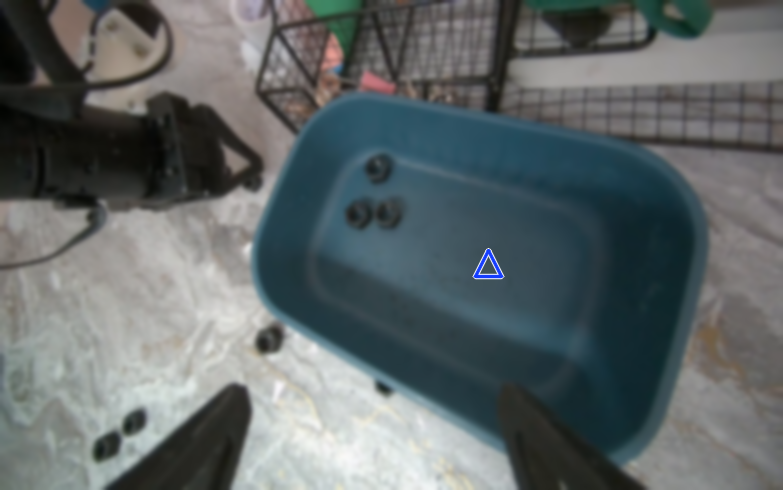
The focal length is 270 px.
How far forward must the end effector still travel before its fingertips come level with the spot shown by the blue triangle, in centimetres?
Approx. 12.4 cm.

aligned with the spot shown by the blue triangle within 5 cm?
no

